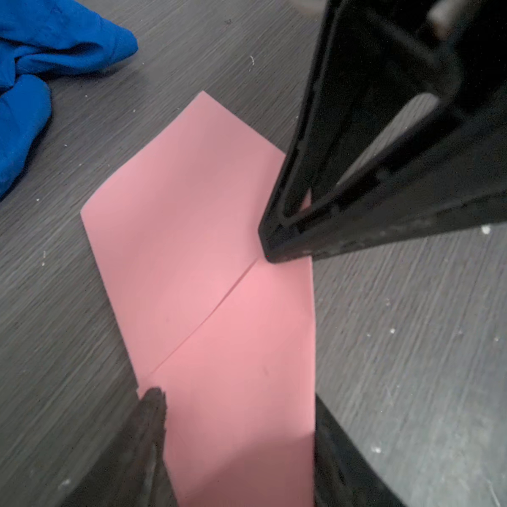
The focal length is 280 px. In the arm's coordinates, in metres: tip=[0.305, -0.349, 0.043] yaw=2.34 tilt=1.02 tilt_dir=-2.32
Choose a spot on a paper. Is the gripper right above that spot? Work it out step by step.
Paper: pixel (215, 315)
Spot straight below the gripper: (229, 411)
Error right in the picture ≈ -0.003 m
Error up in the picture ≈ 0.029 m
Picture right, in the arm's axes = (cos(yaw), sin(yaw)) = (cos(2.34), sin(2.34)) = (-0.696, 0.718)
Picture up, in the arm's axes = (-sin(yaw), cos(yaw)) = (-0.718, -0.696)
Move = error right × picture right + error up × picture up = -0.003 × (-0.696, 0.718) + 0.029 × (-0.718, -0.696) = (-0.019, -0.022) m
Goal = tip + move = (0.305, -0.349) + (-0.019, -0.022) = (0.286, -0.371) m
Length of the move = √((-0.019)² + (-0.022)²) = 0.029 m
Lined up (within 0.02 m)? 0.029 ≥ 0.02, so no
